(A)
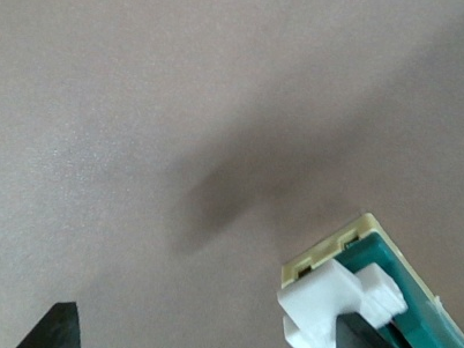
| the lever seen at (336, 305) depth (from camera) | 14.2 cm. |
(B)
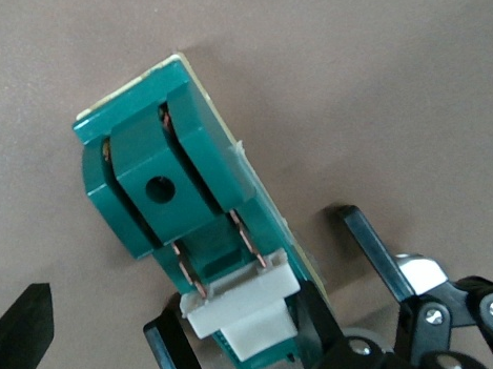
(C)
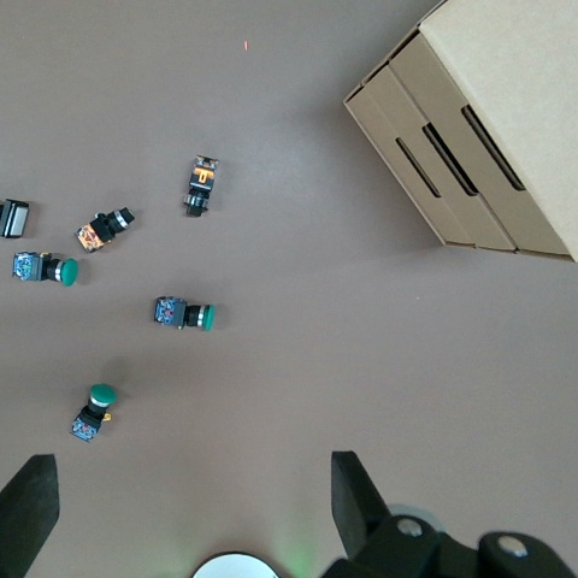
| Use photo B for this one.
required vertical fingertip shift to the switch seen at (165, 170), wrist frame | Up: 5.6 cm. |
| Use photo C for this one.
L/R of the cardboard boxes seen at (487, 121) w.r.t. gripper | Right. |
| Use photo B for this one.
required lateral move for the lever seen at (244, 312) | Right. |
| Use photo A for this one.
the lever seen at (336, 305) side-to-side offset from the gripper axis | Right: 4.1 cm. |
